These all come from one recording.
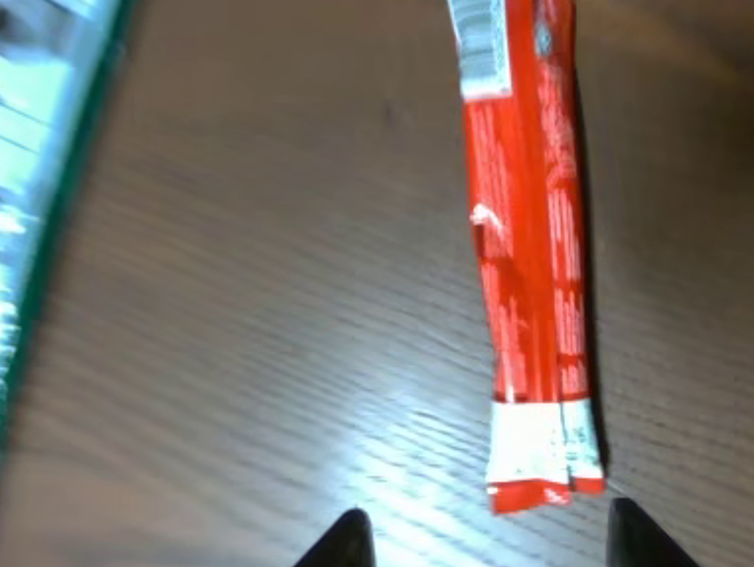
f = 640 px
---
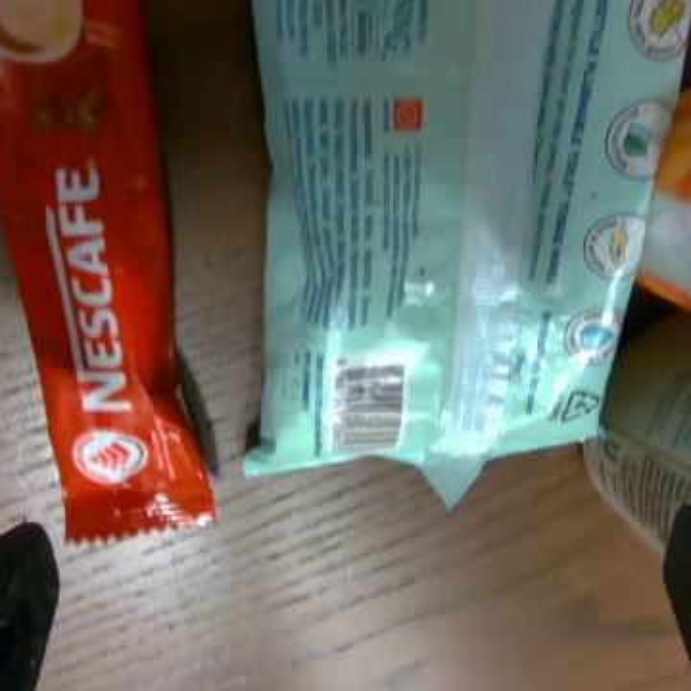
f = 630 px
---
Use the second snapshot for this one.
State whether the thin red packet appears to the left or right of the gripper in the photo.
left
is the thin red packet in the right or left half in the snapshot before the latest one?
right
